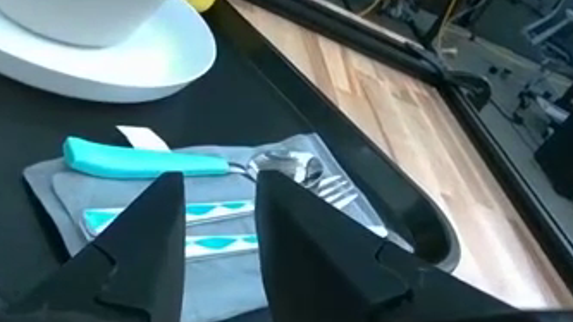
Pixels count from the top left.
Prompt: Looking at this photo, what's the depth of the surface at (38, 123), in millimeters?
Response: Approximately 323 millimeters

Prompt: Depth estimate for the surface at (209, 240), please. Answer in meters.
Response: Approximately 0.323 meters

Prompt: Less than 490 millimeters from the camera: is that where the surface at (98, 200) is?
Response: Yes

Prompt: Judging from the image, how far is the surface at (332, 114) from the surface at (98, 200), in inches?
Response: Approximately 9.7 inches

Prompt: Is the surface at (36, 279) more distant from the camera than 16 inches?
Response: No

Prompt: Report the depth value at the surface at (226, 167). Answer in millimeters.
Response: Approximately 376 millimeters

